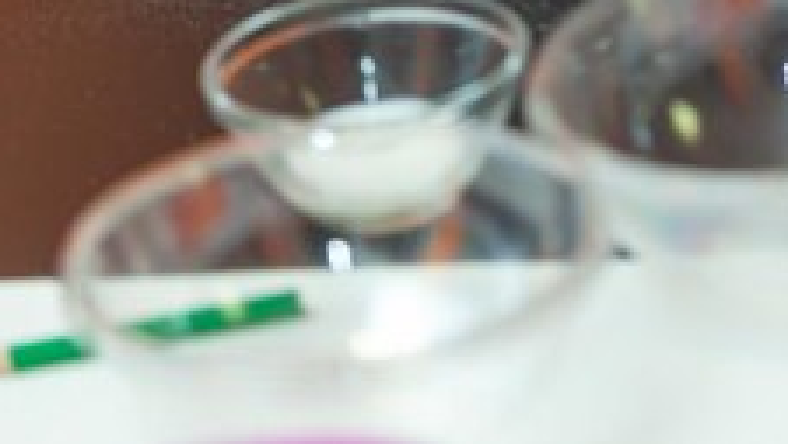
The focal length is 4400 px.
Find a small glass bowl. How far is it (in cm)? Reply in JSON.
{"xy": [369, 96], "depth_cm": 114.1}
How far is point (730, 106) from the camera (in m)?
1.084
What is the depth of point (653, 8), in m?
1.092
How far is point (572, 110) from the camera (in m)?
1.060
